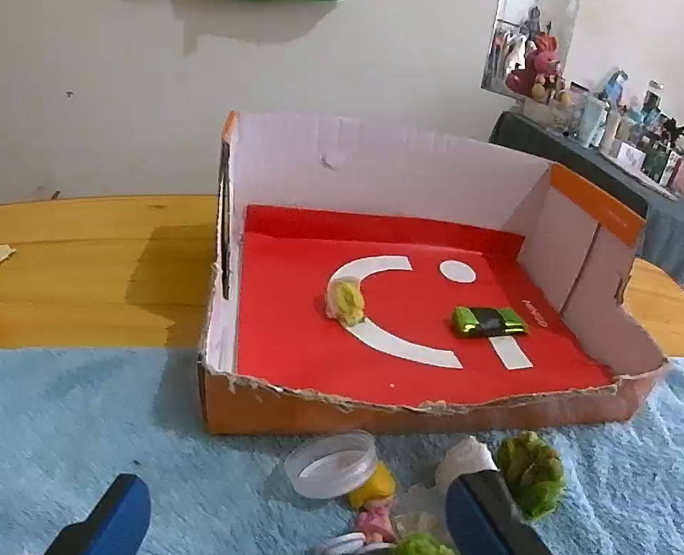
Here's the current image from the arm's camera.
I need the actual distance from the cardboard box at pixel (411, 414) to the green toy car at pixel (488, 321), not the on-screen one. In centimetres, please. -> about 13.5 centimeters
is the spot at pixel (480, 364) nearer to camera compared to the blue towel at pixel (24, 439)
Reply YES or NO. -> NO
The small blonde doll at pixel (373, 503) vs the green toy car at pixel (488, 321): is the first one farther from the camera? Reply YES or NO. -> NO
